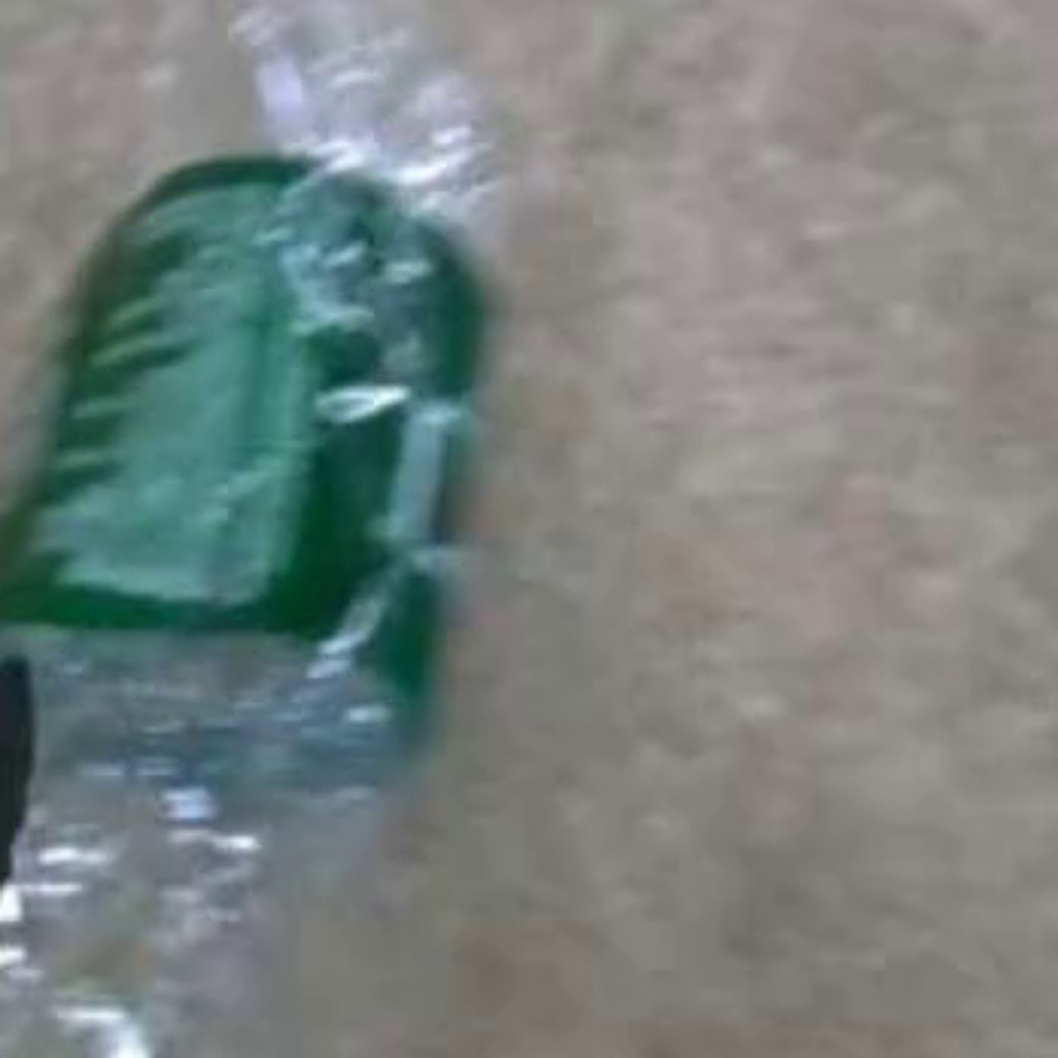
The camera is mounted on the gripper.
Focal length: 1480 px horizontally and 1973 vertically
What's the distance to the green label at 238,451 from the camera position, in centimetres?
20.2 centimetres
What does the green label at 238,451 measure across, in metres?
0.061 metres
